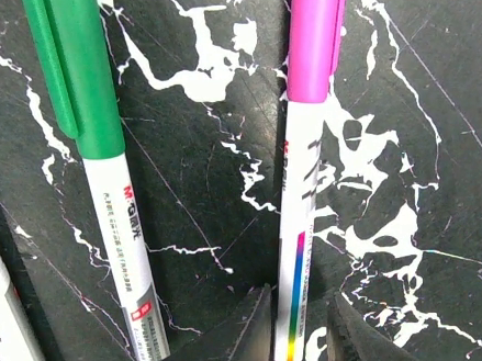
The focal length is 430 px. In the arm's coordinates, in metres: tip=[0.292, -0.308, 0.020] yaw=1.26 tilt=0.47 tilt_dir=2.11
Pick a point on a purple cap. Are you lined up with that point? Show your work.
Purple cap: at (317, 2)
Going straight down, the gripper lands at: (296, 295)
Offset right in the picture ≈ 0.004 m
Offset up in the picture ≈ 0.089 m
Picture right, in the arm's axes = (cos(yaw), sin(yaw)) = (cos(1.26), sin(1.26)) = (0.306, 0.952)
Picture up, in the arm's axes = (-sin(yaw), cos(yaw)) = (-0.952, 0.306)
Move = offset right * picture right + offset up * picture up = 0.004 * (0.306, 0.952) + 0.089 * (-0.952, 0.306) = (-0.084, 0.031) m
New position = tip + move = (0.292, -0.308) + (-0.084, 0.031) = (0.208, -0.277) m
Length of the move = sqrt((-0.084)^2 + 0.031^2) = 0.090 m
Lined up (within 0.02 m)? 0.090 >= 0.02, so no
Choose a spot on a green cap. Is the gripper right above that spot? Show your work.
Green cap: at (62, 8)
Going straight down, the gripper lands at: (296, 295)
Offset right in the picture ≈ -0.051 m
Offset up in the picture ≈ 0.089 m
Picture right, in the arm's axes = (cos(yaw), sin(yaw)) = (cos(1.26), sin(1.26)) = (0.306, 0.952)
Picture up, in the arm's axes = (-sin(yaw), cos(yaw)) = (-0.952, 0.306)
Move = offset right * picture right + offset up * picture up = -0.051 * (0.306, 0.952) + 0.089 * (-0.952, 0.306) = (-0.100, -0.021) m
New position = tip + move = (0.292, -0.308) + (-0.100, -0.021) = (0.192, -0.329) m
Length of the move = sqrt((-0.100)^2 + (-0.021)^2) = 0.102 m
Lined up (within 0.02 m)? 0.102 >= 0.02, so no
